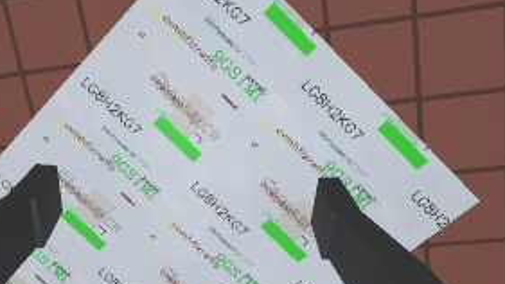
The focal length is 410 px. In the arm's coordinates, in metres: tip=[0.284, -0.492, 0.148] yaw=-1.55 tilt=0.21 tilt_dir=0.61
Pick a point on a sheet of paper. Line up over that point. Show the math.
Sheet of paper: pixel (207, 162)
Spot straight below the gripper: (219, 112)
Error right in the picture ≈ -0.006 m
Error up in the picture ≈ -0.031 m
Picture right, in the arm's axes = (cos(yaw), sin(yaw)) = (cos(-1.55), sin(-1.55)) = (0.021, -1.000)
Picture up, in the arm's axes = (-sin(yaw), cos(yaw)) = (1.000, 0.021)
Move = error right * picture right + error up * picture up = -0.006 * (0.021, -1.000) + (-0.031) * (1.000, 0.021) = (-0.031, 0.005) m
Goal = tip + move = (0.284, -0.492) + (-0.031, 0.005) = (0.253, -0.487) m
Length of the move = sqrt((-0.031)^2 + 0.005^2) = 0.031 m
Lined up before moving (within 0.02 m)? 0.031 >= 0.02, so no
